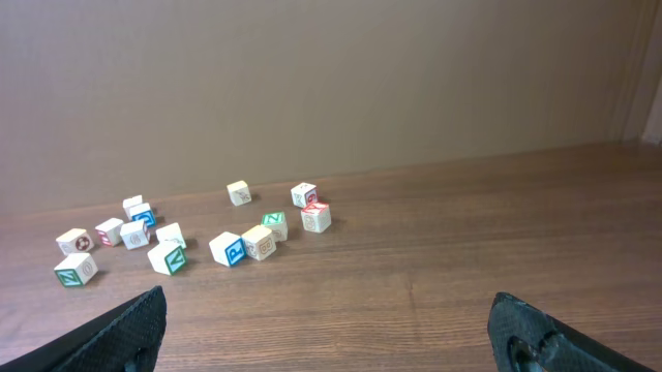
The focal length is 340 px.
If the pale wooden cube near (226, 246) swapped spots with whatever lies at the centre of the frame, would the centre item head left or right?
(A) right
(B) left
B
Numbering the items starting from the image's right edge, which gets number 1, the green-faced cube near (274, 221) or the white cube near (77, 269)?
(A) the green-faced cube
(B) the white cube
A
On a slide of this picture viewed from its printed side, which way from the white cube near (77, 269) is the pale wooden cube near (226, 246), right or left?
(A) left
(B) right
B
